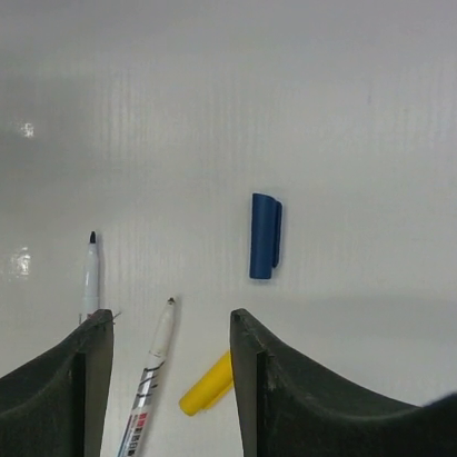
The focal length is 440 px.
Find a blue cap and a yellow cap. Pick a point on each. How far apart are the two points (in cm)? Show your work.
Blue cap: pixel (267, 211), depth ≈ 21.1 cm
Yellow cap: pixel (217, 383), depth ≈ 22.0 cm
Offset across the image ≈ 8.8 cm
Depth offset = 22.0 - 21.1 = 0.9 cm
Total distance = sqrt(offset across the image^2 + depth offset^2) = sqrt(8.8^2 + 0.9^2) = 8.8 cm
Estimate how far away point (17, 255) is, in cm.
26.0
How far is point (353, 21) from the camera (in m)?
0.21
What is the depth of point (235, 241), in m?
0.22
